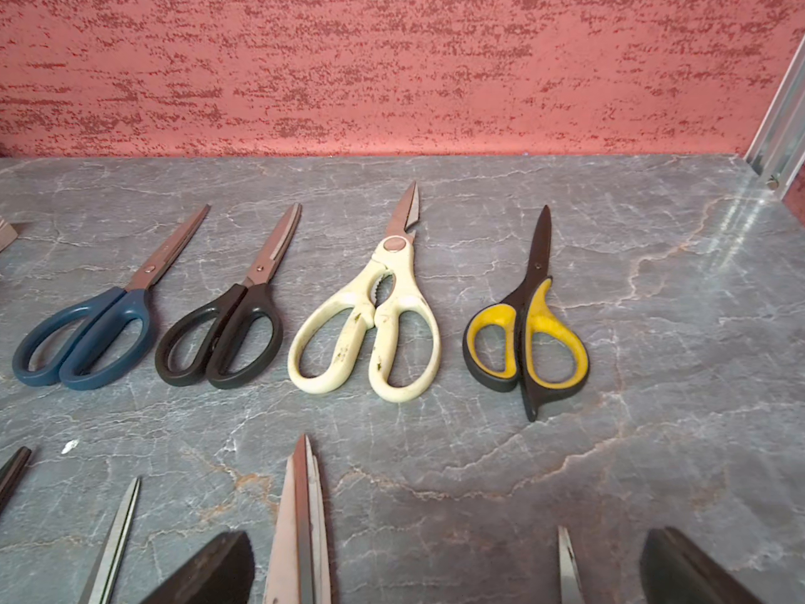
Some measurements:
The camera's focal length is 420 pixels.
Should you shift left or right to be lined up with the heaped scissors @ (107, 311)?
Left
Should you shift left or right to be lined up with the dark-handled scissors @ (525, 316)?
Right
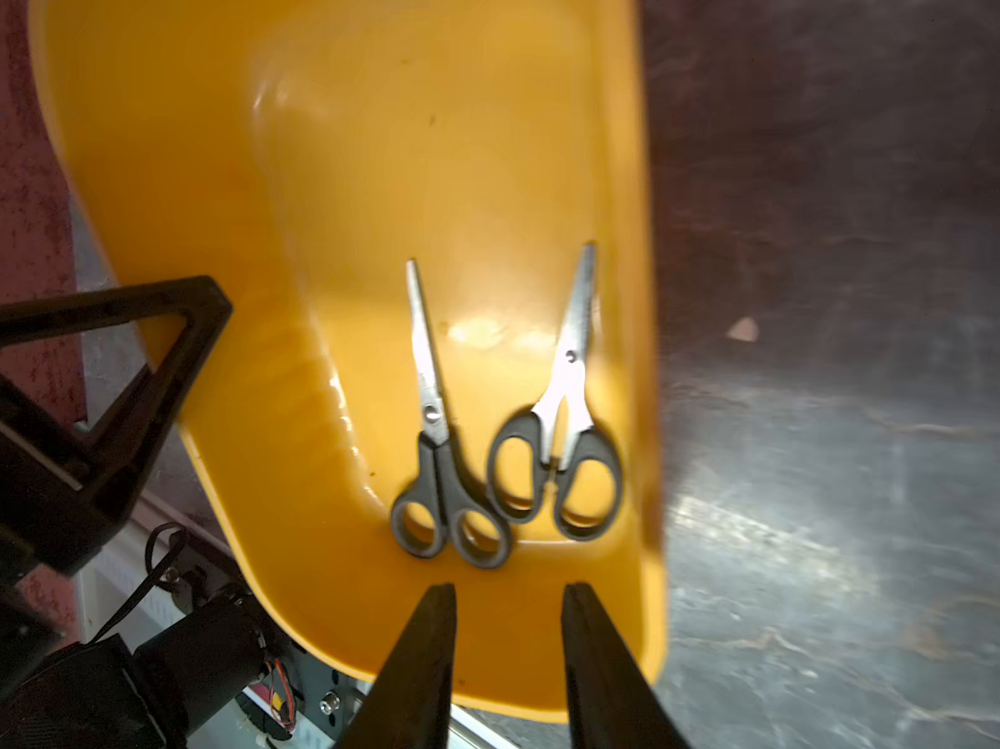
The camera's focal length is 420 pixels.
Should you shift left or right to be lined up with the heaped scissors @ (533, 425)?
Right
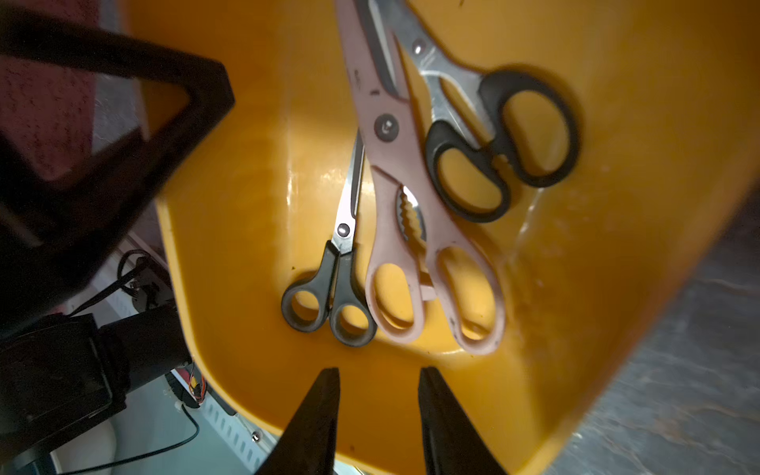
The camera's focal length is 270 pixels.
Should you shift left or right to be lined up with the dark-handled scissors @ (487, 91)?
Right
